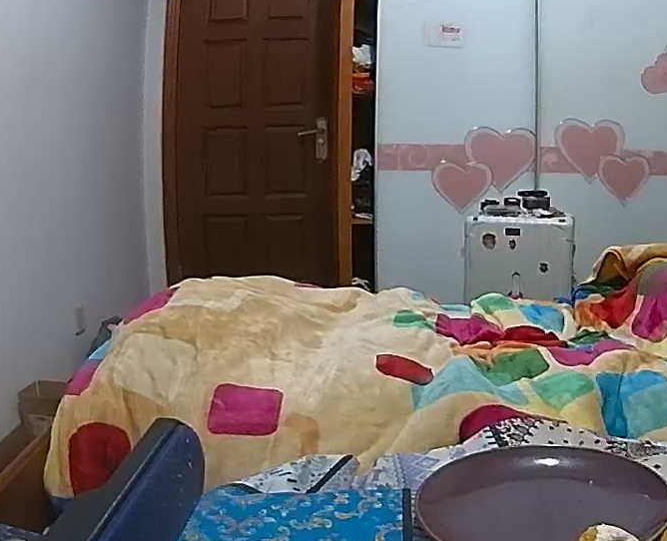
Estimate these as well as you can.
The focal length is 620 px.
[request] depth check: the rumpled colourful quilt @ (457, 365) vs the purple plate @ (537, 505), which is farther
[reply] the rumpled colourful quilt
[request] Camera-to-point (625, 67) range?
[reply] 7.0 feet
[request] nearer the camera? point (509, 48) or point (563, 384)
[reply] point (563, 384)
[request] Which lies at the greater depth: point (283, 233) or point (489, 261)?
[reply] point (283, 233)
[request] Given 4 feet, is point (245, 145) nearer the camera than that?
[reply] no
